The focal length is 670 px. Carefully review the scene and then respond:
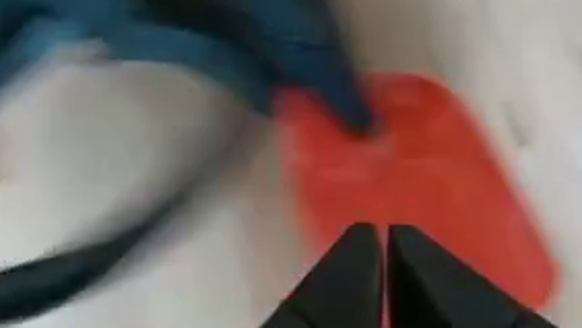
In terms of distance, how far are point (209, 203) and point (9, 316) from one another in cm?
8.6

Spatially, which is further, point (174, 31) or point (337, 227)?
point (337, 227)

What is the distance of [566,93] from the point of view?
189 millimetres

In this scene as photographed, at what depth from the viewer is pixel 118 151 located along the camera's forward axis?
0.784ft

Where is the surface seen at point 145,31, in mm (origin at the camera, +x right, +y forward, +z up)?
(-36, 170, 33)

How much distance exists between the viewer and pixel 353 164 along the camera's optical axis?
19.8 centimetres

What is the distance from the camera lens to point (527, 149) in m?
0.190

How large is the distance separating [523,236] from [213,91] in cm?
11.1

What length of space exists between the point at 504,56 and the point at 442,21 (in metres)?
0.022

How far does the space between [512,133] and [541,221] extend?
0.027 m

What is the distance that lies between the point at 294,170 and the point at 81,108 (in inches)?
3.48

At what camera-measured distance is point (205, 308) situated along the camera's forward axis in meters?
0.217

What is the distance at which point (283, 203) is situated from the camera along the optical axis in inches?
8.41

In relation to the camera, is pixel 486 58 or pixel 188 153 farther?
pixel 188 153

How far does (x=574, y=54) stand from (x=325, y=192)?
0.274ft

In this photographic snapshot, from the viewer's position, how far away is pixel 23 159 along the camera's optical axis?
253mm

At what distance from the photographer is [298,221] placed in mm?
211

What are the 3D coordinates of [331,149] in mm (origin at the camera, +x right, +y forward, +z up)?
(12, 201, 4)

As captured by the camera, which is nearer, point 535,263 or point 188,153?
point 535,263

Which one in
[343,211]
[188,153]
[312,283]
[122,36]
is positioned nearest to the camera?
[312,283]

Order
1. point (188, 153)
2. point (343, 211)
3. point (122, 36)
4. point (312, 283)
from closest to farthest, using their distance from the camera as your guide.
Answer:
point (312, 283) < point (122, 36) < point (343, 211) < point (188, 153)

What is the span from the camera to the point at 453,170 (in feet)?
0.621

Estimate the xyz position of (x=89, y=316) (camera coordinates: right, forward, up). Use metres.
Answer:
(-0.067, 0.231, -0.051)
